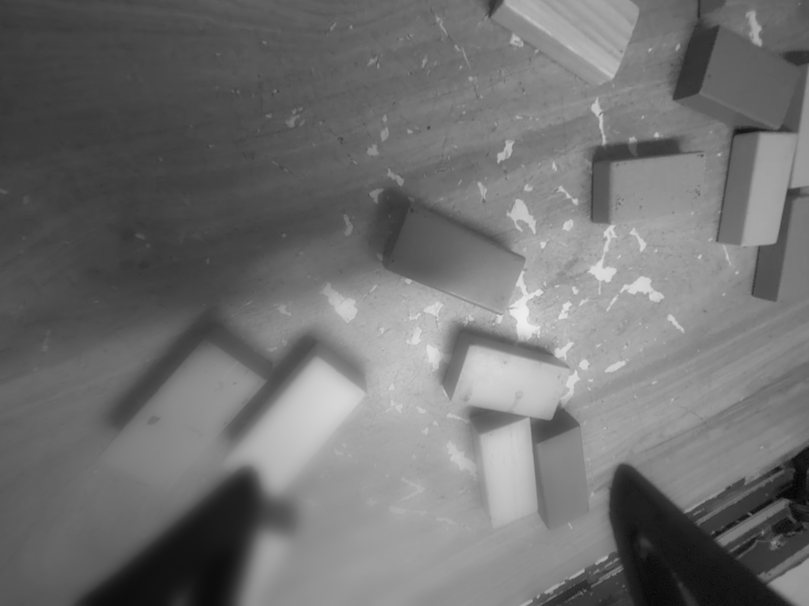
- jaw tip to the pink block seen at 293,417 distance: 3 inches
